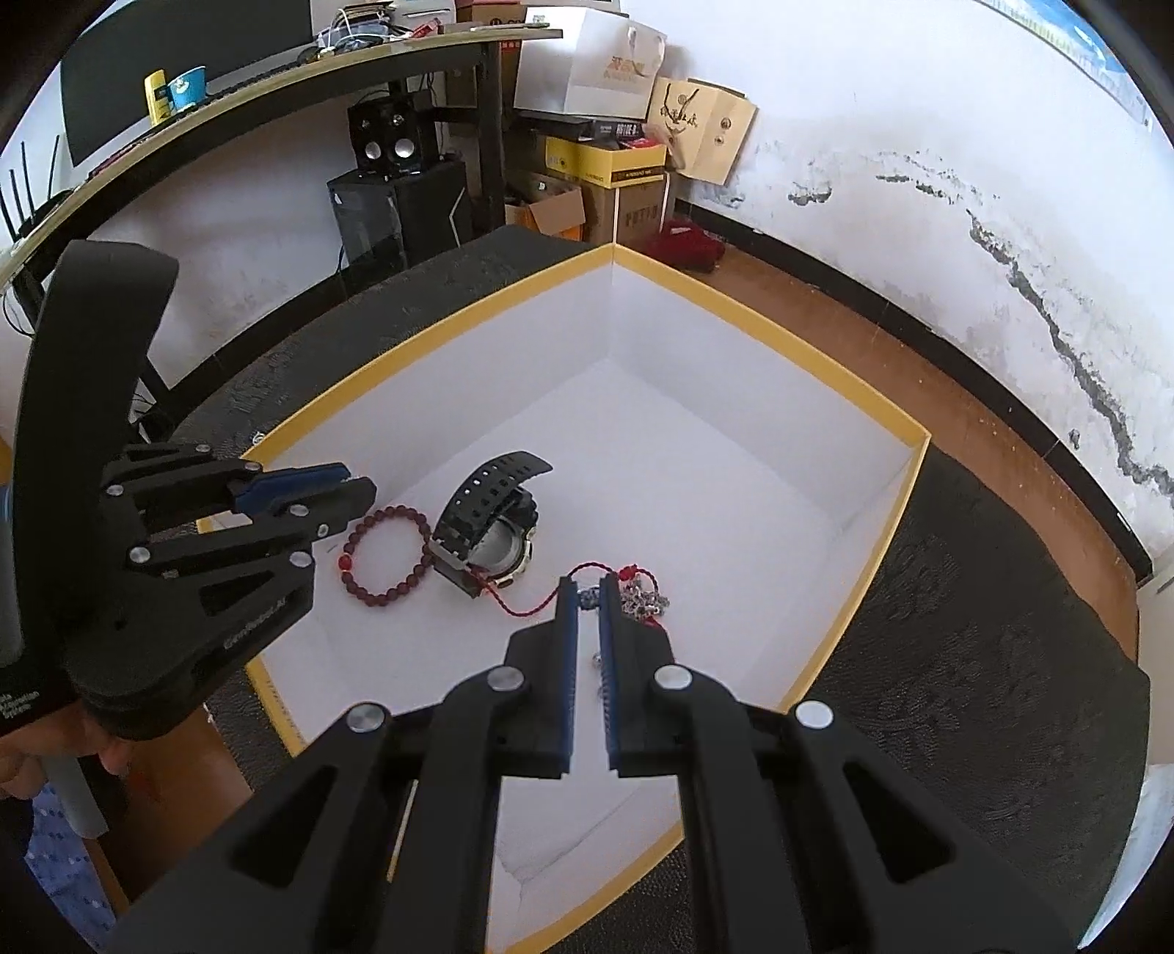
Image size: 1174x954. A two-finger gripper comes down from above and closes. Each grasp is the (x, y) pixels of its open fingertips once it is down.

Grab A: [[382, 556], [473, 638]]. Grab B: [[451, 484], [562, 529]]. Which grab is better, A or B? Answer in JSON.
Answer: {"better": "B", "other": "misses"}

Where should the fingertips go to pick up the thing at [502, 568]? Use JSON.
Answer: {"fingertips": [[418, 544], [558, 502]]}

